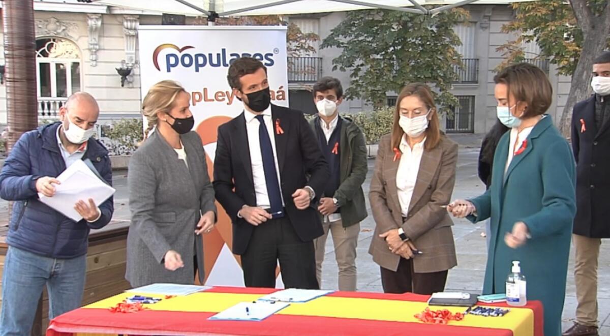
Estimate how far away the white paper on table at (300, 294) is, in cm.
304.1
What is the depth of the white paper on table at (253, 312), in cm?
275.0
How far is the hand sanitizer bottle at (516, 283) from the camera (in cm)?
282.2
